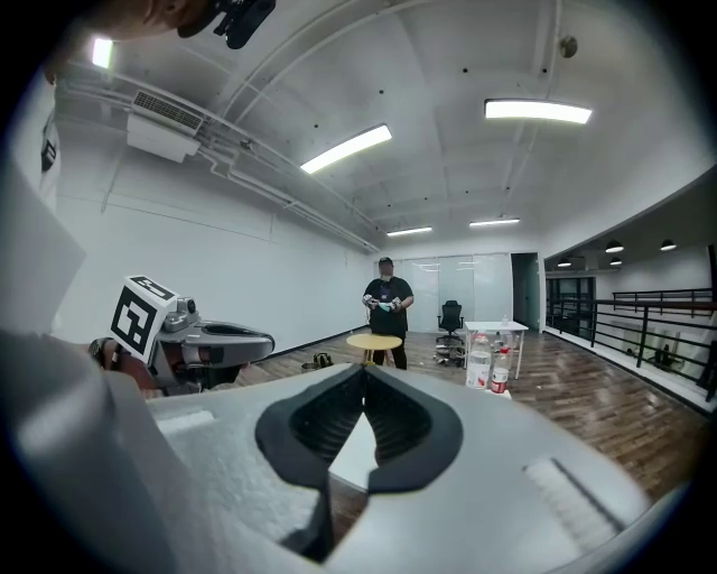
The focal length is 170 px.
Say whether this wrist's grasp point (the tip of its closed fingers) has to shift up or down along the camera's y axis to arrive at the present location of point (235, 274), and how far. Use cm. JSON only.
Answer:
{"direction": "up", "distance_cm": 21.0}

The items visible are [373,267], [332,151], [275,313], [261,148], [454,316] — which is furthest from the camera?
[373,267]

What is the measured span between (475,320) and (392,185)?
427.3 centimetres

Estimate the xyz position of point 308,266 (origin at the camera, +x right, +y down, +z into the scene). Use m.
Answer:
(-1.232, -0.396, 3.593)

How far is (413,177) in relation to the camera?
129.08 inches

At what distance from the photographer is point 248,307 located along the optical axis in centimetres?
239.8

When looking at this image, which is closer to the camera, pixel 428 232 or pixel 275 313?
pixel 275 313

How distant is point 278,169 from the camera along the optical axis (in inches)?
92.22

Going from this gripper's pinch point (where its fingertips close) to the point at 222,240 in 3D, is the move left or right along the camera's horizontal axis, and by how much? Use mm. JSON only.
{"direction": "left", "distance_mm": 2124}

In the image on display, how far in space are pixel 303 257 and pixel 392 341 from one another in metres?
2.66

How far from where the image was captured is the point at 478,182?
309.2 cm

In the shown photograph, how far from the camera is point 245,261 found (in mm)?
2393

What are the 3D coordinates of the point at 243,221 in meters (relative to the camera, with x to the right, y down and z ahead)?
(-1.983, -1.030, 2.328)

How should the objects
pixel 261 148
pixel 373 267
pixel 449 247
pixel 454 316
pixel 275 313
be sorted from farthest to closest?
1. pixel 373 267
2. pixel 449 247
3. pixel 454 316
4. pixel 275 313
5. pixel 261 148

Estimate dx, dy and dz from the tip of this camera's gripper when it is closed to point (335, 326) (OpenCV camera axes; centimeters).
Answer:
(-75.3, 105.9, 418.4)

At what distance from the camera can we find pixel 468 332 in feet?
6.55

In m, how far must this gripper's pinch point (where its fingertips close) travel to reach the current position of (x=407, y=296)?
1.91

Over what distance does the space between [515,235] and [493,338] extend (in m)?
3.00

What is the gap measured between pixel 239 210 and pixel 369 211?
359.2 centimetres

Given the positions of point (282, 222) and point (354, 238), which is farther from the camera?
point (354, 238)

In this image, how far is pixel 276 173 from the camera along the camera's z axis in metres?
2.60

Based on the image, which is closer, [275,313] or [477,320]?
[275,313]

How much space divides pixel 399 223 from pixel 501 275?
3472mm

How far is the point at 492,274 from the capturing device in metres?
4.18

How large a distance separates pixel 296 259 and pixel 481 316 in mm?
5062

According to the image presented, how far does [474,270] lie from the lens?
4.43 m

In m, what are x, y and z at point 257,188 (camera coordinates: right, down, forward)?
(-1.630, -1.445, 2.106)
